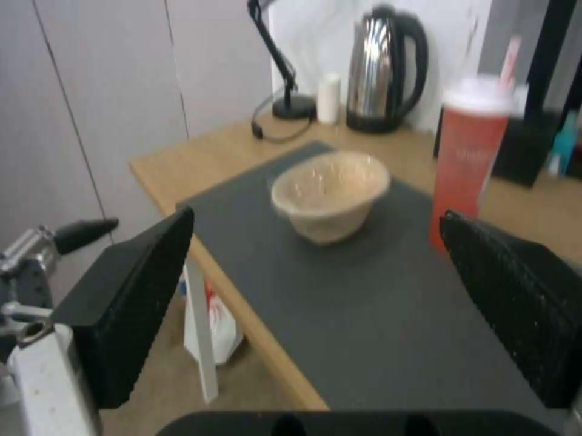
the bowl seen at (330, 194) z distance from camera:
544 mm
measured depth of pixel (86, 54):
1032 mm
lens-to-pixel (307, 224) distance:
446 mm
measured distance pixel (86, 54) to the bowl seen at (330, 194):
1016 mm
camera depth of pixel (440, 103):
791 mm
